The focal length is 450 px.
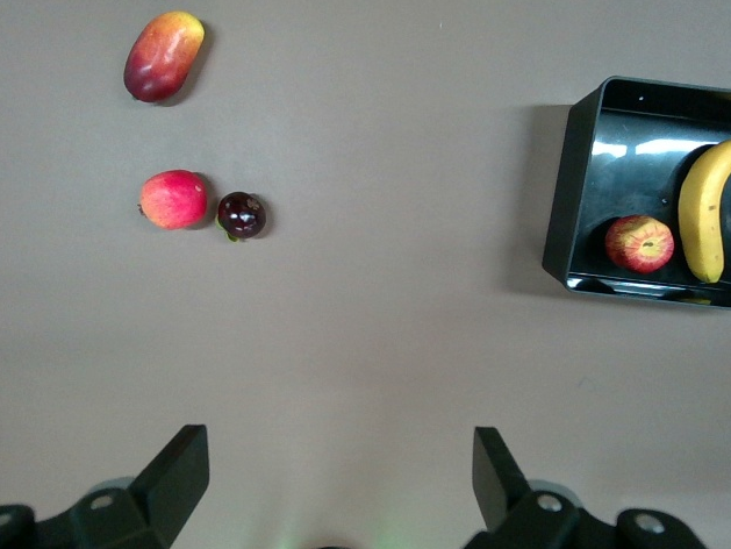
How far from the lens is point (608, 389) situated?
65.3 cm

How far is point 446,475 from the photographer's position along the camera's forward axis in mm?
682

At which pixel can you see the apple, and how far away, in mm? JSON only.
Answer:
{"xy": [640, 244], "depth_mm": 549}

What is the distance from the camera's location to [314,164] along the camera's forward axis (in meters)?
0.604

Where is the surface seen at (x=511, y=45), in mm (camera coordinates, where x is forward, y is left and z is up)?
(575, -188, 293)

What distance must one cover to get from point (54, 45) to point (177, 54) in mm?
185

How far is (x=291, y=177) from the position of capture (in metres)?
0.608

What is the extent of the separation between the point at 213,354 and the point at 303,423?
0.169 metres

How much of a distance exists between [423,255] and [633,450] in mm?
440

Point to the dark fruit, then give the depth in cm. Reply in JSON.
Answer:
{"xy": [241, 214], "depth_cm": 56.7}

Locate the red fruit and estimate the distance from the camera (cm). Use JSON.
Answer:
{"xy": [173, 199], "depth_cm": 55.4}

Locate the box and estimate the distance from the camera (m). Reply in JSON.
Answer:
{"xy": [563, 192], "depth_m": 0.575}

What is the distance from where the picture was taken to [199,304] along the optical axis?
2.108 ft

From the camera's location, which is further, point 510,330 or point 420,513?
point 420,513

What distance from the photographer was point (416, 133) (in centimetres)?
59.5

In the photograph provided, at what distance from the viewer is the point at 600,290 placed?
22.66 inches

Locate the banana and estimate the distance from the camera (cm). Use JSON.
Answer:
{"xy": [704, 211], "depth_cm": 56.5}

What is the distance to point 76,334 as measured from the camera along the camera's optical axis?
65.4 cm

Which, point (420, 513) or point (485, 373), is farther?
point (420, 513)

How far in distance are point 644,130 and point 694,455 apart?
487 mm

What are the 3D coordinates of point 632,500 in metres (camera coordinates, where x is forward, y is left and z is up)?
(0.683, -0.413, -0.349)

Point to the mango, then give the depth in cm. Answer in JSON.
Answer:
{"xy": [164, 56], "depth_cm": 53.5}

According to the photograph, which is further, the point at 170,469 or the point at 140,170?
the point at 140,170
